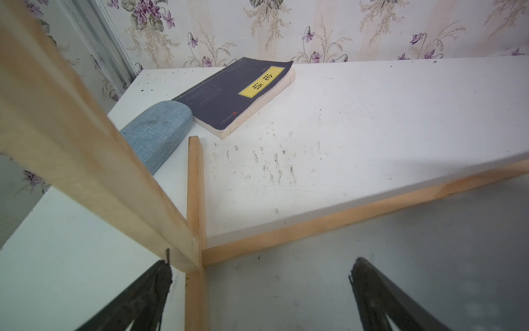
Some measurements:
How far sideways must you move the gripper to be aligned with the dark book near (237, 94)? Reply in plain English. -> My estimate is 38 mm to the left.
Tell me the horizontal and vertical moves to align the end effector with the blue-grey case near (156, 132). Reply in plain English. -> Slide 132 mm to the left and 14 mm up.
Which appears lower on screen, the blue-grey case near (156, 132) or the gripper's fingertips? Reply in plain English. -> The gripper's fingertips are lower in the camera image.
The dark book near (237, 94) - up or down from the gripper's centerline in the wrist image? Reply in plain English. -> Needs to go up.
